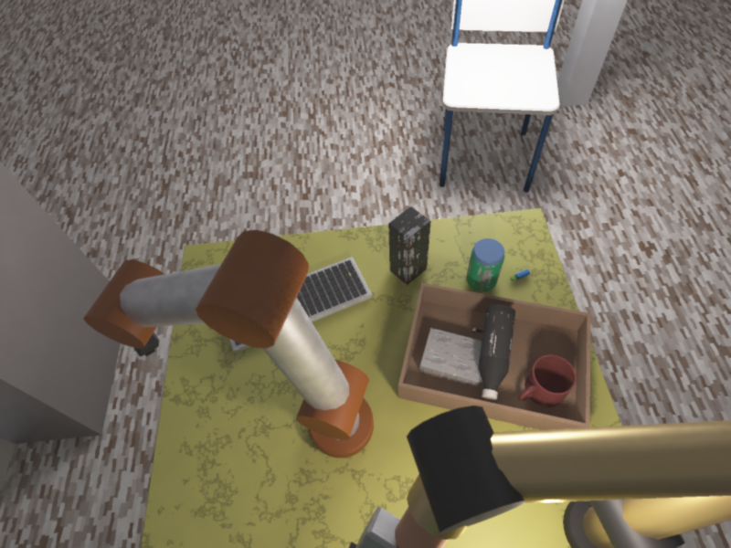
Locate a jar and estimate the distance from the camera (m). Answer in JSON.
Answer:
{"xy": [485, 265], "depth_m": 1.133}

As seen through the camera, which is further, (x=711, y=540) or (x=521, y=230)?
(x=711, y=540)

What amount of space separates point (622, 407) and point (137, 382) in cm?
173.6

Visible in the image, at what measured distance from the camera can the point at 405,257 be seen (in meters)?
1.16

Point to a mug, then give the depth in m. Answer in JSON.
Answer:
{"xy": [550, 379], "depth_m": 1.089}

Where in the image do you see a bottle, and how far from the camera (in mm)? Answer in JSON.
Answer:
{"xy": [495, 347], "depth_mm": 1030}

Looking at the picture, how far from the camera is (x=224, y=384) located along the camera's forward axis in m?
1.13

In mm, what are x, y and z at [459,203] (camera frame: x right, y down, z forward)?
(423, -320, 2233)

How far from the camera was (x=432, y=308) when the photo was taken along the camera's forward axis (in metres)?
1.21

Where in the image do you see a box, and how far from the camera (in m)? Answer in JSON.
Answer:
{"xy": [408, 245], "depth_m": 1.109}

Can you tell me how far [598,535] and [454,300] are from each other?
1.780 ft

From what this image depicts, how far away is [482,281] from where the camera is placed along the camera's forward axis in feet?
3.89

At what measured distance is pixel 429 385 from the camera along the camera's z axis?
1.10 meters

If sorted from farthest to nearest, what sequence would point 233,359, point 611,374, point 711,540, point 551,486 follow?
1. point 611,374
2. point 711,540
3. point 233,359
4. point 551,486

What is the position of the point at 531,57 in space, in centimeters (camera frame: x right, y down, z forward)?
(68.5, -89.2, 204.0)

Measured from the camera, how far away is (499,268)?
1.15 meters

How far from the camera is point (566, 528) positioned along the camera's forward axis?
3.010ft

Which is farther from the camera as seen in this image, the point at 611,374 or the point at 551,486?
the point at 611,374

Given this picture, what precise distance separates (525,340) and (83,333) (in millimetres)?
1442

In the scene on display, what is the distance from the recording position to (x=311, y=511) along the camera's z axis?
976mm

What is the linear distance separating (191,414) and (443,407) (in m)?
0.56
